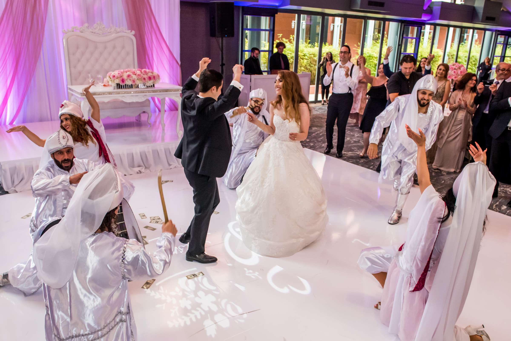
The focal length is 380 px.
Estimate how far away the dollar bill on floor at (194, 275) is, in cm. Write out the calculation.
Edges: (186, 278), (203, 273)
Actual size ≈ 12.8 cm
Size in the image = √((203 − 186)² + (278 − 273)²) = 18 px
Distance = focal length × actual size / size in the image = 380 × 12.8 / 18 = 270.2 cm
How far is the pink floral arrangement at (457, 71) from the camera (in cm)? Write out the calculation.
Edges: (448, 72), (467, 72)
Actual size ≈ 27.4 cm
Size in the image = 467 − 448 = 19 px
Distance = focal length × actual size / size in the image = 380 × 27.4 / 19 = 548.0 cm
